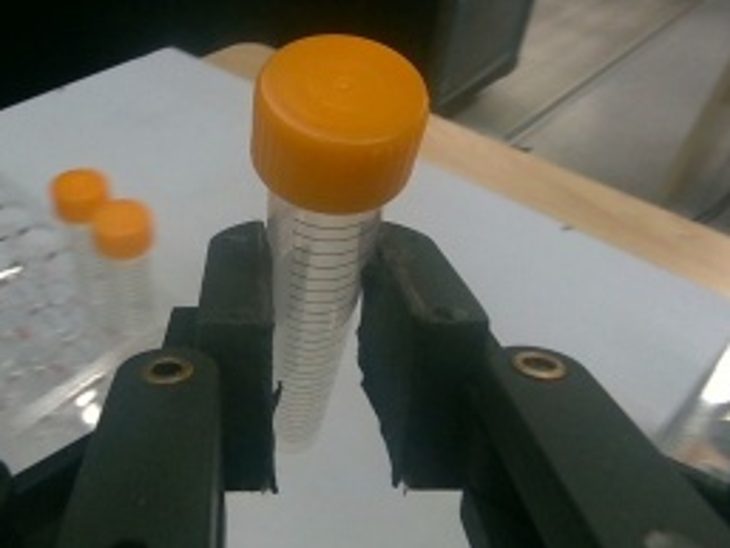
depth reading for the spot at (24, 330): 9 inches
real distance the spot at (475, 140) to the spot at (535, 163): 2 inches
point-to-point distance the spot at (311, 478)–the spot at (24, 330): 5 inches
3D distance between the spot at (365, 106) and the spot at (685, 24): 127 inches
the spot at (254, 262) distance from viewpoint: 3 inches
